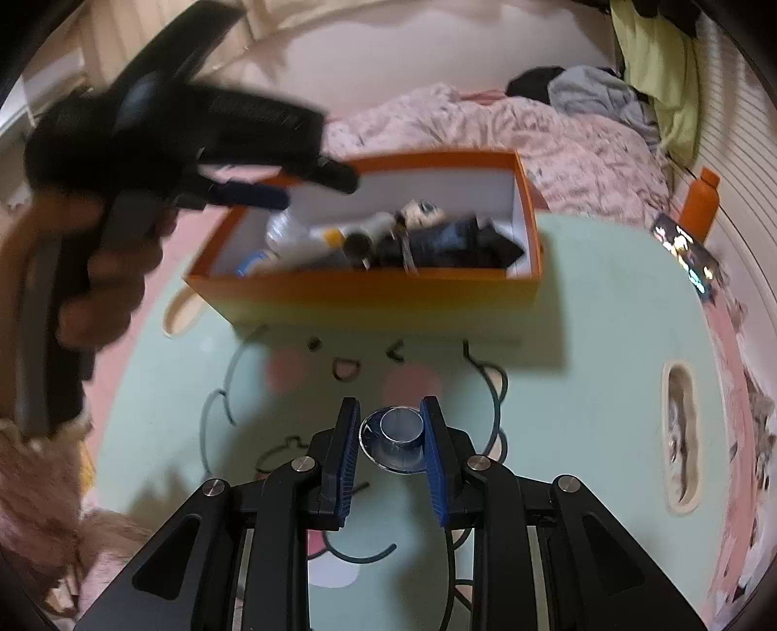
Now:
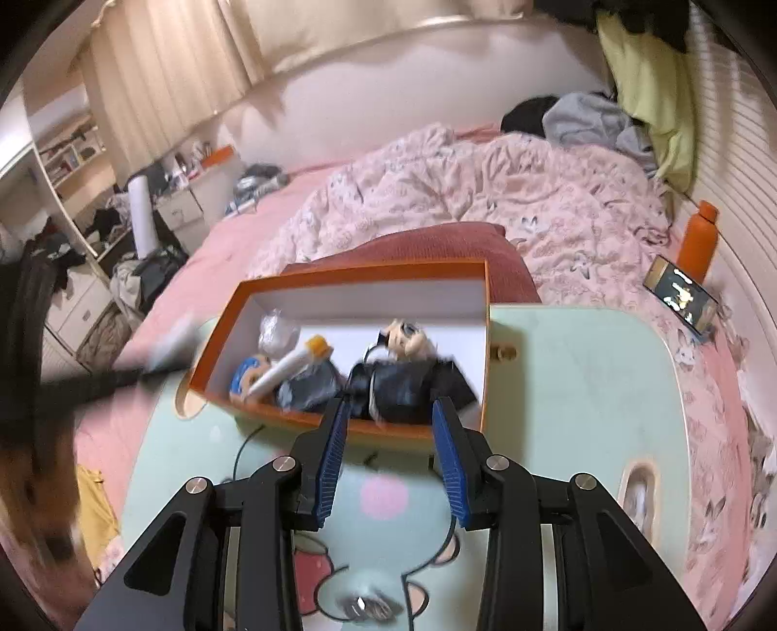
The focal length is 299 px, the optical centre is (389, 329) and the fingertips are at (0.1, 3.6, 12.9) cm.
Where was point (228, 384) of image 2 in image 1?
[232, 270]
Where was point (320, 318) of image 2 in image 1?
[330, 219]
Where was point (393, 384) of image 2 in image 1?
[432, 233]
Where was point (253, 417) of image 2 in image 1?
[256, 310]
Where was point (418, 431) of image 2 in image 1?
[462, 274]
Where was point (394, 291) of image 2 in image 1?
[412, 183]
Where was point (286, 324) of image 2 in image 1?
[295, 223]
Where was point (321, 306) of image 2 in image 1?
[331, 206]
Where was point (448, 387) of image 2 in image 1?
[493, 239]
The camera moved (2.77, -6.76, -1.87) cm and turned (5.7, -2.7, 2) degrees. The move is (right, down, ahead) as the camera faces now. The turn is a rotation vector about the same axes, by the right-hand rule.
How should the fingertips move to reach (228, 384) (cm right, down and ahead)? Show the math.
Match in image 1: (232, 270)
Lens distortion: too large to triangulate
Depth ≈ 26.0 cm
Right of the camera ≈ -15.9 cm
Down from the camera ≈ 5.3 cm
From the fingertips = (right, down, depth) - fingertips = (-15.9, 5.3, 26.0) - (0.1, 3.6, 12.9) = (-16.0, 1.7, 13.1) cm
If I closed now, would that point be between the fingertips? no
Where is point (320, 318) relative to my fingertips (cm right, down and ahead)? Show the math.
Match in image 1: (330, 219)
Lens distortion: too large to triangulate
Depth ≈ 31.5 cm
Right of the camera = (x - centre x) * depth / focal length = (320 - 389) * 31.5 / 299 = -7.3 cm
Down from the camera = (y - centre y) * depth / focal length = (318 - 329) * 31.5 / 299 = -1.2 cm
From the fingertips = (right, down, depth) - fingertips = (-7.3, -1.2, 31.5) - (0.1, 3.6, 12.9) = (-7.4, -4.8, 18.6) cm
If I closed now, would that point be between the fingertips? no
